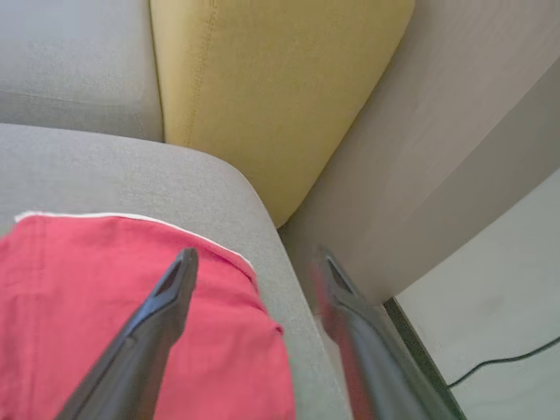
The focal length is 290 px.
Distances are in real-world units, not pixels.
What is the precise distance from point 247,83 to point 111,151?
0.652 ft

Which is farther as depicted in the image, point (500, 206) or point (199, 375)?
point (500, 206)

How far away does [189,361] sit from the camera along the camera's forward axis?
0.611 ft

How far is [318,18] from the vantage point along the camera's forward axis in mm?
372

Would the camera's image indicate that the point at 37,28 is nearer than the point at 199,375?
No

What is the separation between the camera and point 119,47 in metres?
0.586

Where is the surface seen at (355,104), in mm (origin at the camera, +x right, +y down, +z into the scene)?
(116, -164, 475)

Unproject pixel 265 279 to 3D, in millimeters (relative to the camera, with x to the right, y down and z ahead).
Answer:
(-15, 69, 279)

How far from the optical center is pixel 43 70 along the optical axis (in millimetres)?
411

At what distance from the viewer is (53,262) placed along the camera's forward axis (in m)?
0.190

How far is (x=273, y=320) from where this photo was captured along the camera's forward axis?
0.244 meters

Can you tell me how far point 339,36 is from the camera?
0.394 meters

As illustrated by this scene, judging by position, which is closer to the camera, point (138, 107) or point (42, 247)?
point (42, 247)

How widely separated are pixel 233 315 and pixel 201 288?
0.034m

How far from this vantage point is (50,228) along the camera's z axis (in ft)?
0.681

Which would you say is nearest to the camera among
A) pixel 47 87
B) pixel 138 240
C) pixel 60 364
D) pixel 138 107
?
pixel 60 364

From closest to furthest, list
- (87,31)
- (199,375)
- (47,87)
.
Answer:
1. (199,375)
2. (47,87)
3. (87,31)

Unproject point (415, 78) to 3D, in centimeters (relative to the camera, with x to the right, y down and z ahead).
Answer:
(20.5, -20.0, 47.3)

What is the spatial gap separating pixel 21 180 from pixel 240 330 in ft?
0.770

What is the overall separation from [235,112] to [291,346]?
0.328 meters

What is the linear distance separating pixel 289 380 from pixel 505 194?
46.0 cm

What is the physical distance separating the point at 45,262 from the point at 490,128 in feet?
1.631

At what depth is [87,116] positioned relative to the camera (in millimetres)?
407
